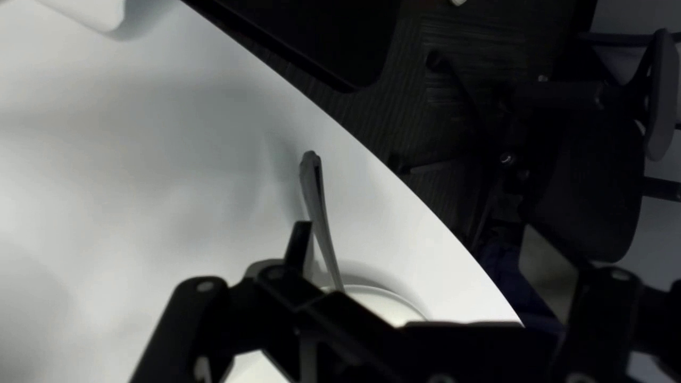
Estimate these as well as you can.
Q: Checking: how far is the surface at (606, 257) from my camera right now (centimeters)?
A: Roughly 97.8cm
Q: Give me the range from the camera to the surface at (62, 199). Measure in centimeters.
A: Roughly 15.1cm
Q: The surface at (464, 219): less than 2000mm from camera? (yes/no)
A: Yes
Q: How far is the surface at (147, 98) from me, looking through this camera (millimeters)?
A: Roughly 166mm
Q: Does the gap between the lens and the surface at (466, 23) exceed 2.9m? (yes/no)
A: No
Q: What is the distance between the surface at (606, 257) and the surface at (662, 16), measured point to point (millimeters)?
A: Roughly 1098mm
